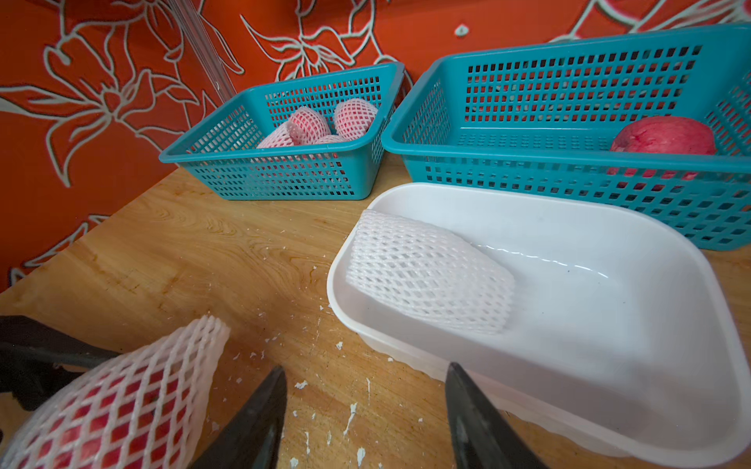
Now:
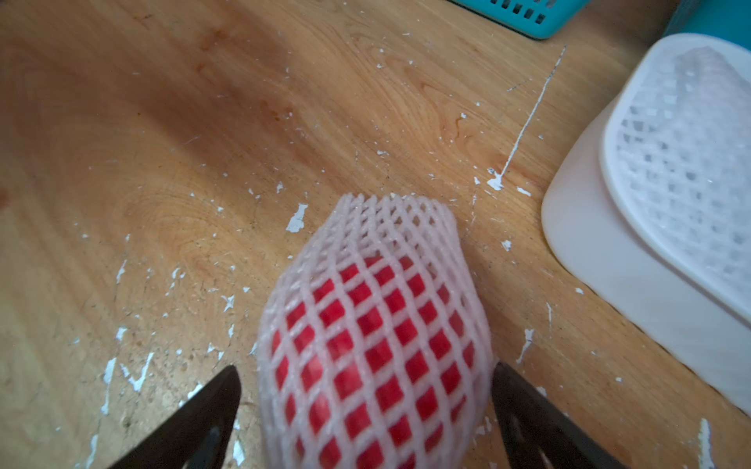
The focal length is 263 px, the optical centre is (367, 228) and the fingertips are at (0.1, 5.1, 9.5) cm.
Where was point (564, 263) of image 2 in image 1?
[370, 344]
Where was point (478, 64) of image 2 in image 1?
[326, 230]
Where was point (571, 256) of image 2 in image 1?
[364, 339]
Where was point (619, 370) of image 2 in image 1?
[421, 412]
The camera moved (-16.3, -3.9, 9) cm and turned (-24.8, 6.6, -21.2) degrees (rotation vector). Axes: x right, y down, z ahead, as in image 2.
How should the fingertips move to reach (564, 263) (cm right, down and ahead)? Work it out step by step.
Same point in image 1: (370, 344)
Lens distortion: small
With the camera's turn undone = (370, 344) rotated by (24.8, -6.6, 21.2) degrees = (322, 215)
Disparity in x = 322 - 564 = -242 px
Pixels from centre = 322 - 367 = -45 px
Depth = (focal length * move right - pixels from centre * move ahead) / disparity = (263 * (-16.3) - (-45) * 9) / (-242) = (-4286.9 - (-405)) / (-242) = -3881.9 / (-242) = 16.0 cm
Right of the camera = (x - centre x) * depth / focal length = (564 - 367) * 16.0 / 263 = 12.0 cm
Down from the camera = (y - centre y) * depth / focal length = (263 - 228) * 16.0 / 263 = 2.1 cm
From the fingertips = (right, down, depth) - fingertips = (12.0, 2.1, 16.0) - (0.1, 5.1, 9.5) = (11.9, -3.0, 6.5) cm
Is that point where the fingertips would close? no
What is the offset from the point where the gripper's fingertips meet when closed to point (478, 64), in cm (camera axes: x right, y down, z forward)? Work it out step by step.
Same point in image 1: (326, 230)
Lens distortion: small
With the camera's turn undone = (326, 230) rotated by (24.8, -6.6, 21.2) degrees = (313, 86)
Disparity in x = 313 - 478 = -165 px
Pixels from centre = 313 - 367 = -54 px
Depth = (focal length * move right - pixels from centre * move ahead) / disparity = (263 * (-16.3) - (-54) * 9) / (-165) = (-4286.9 - (-486)) / (-165) = -3800.9 / (-165) = 23.0 cm
Right of the camera ~ 9.8 cm
Down from the camera ~ -13.4 cm
From the fingertips = (right, down, depth) - fingertips = (9.8, -13.4, 23.0) - (0.1, 5.1, 9.5) = (9.7, -18.5, 13.5) cm
Is that point where the fingertips would close? no
